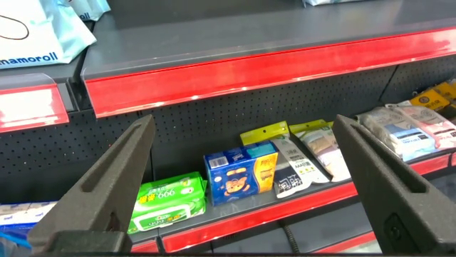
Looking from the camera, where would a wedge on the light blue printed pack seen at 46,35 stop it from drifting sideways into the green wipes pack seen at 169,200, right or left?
Right.
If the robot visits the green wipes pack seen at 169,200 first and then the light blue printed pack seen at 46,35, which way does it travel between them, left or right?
Left.
